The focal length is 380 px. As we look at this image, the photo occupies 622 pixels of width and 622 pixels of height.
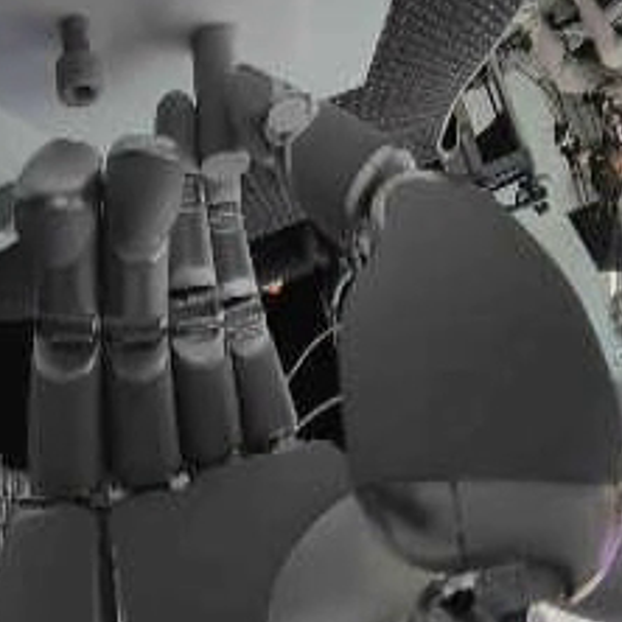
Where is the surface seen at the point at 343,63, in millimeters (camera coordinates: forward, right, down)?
(185, 18, -107)

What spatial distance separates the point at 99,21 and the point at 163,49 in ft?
0.098

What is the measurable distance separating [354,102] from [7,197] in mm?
225

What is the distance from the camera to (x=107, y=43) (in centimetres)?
9.9

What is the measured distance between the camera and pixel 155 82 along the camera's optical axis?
13.2cm

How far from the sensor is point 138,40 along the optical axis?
0.105 metres

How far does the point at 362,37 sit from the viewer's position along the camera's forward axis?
16.6cm

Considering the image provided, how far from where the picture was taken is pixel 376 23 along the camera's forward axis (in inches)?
6.22

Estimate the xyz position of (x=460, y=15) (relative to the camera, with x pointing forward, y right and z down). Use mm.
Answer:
(185, 93, -139)

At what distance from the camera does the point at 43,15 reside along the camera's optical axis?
0.075 m

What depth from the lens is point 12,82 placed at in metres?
0.092

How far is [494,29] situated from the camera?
0.711ft

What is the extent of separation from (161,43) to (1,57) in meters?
0.056

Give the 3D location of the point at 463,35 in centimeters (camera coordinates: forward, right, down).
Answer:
(21.0, 10.5, -14.4)

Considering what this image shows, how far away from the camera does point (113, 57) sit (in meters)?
0.106
